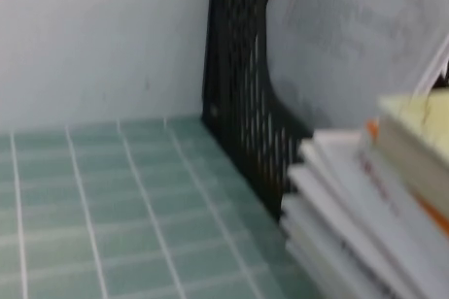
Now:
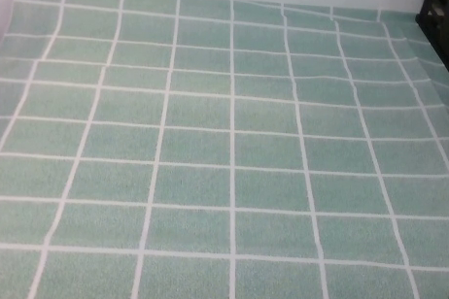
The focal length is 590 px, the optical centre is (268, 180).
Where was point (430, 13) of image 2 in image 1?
[209, 113]
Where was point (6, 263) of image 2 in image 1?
out of view
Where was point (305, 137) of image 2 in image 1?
[103, 263]
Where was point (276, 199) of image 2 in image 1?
out of view
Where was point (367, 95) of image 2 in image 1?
[161, 206]
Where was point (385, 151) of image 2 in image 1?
[183, 260]
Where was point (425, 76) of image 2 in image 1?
[212, 175]
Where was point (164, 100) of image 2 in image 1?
out of view
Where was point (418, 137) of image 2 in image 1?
[212, 240]
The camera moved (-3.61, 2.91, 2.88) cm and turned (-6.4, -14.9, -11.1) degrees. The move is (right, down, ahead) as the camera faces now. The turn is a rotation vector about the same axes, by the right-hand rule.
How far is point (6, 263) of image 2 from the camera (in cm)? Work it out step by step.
In image 1: out of view, so can't triangulate
Depth by eye ≈ 30.6 cm
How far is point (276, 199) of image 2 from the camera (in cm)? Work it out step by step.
In image 1: out of view, so can't triangulate
Depth by eye ≈ 36.6 cm
